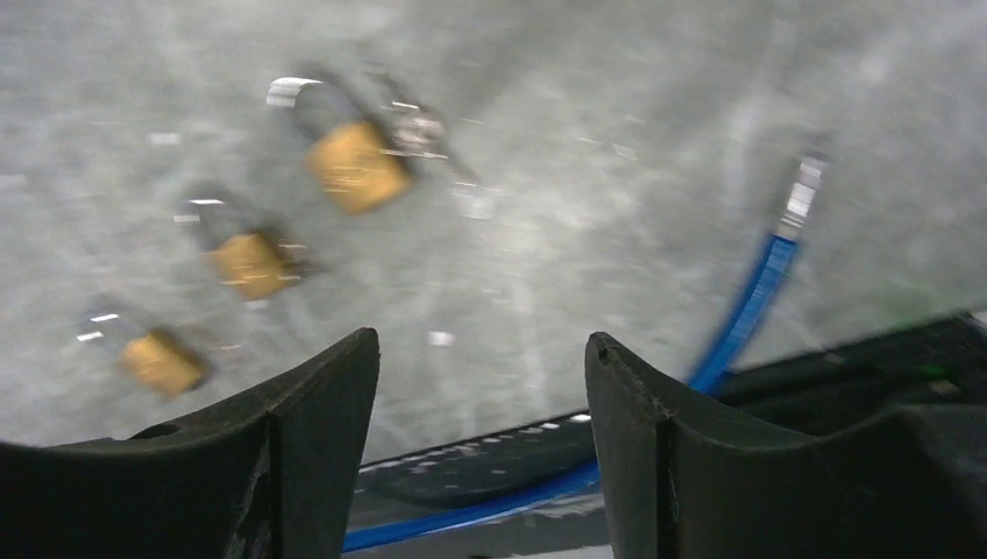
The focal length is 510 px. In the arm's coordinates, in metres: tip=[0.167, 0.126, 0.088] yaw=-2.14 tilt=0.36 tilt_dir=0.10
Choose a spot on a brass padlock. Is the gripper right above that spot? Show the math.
Brass padlock: pixel (354, 163)
Going straight down, the gripper lands at: (533, 216)
Error right in the image ≈ -0.073 m
Error up in the image ≈ 0.022 m
Image right, in the arm's axes = (cos(yaw), sin(yaw)) = (cos(-2.14), sin(-2.14)) = (-0.539, -0.842)
Image up, in the arm's axes = (-sin(yaw), cos(yaw)) = (0.842, -0.539)
Move = error right × image right + error up × image up = -0.073 × (-0.539, -0.842) + 0.022 × (0.842, -0.539) = (0.058, 0.050) m
Target = tip + move = (0.167, 0.126) + (0.058, 0.050) = (0.225, 0.176) m
Distance to move = √(0.058² + 0.050²) = 0.077 m
Lined up (within 0.02 m)? 0.077 ≥ 0.02, so no
